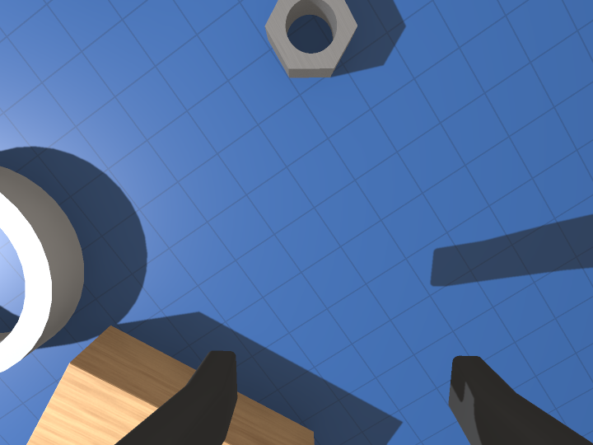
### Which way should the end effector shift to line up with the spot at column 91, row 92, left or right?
left

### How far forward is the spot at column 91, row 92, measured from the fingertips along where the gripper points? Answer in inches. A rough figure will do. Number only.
3

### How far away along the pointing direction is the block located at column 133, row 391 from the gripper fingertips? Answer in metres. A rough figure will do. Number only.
0.03

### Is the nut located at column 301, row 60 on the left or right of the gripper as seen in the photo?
left

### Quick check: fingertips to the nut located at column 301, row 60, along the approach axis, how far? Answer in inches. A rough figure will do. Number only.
2

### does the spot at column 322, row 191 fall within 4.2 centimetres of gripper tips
no

